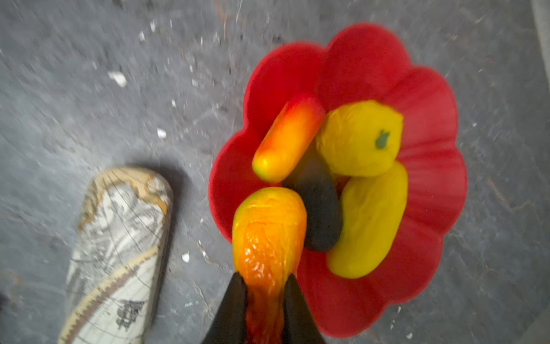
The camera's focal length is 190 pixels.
> How long is the red-yellow fruit from one end to the other, in inches? Format: JSON
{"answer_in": 3.2}
> Width across the red-yellow fruit, please. I need it in inches. Format: JSON
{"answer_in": 1.4}
> Which is closer: the red-yellow fruit, the red bowl? Format: JSON
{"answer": "red-yellow fruit"}
> At what distance from the camera does the patterned case appear, in inches? Format: JSON
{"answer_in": 5.8}
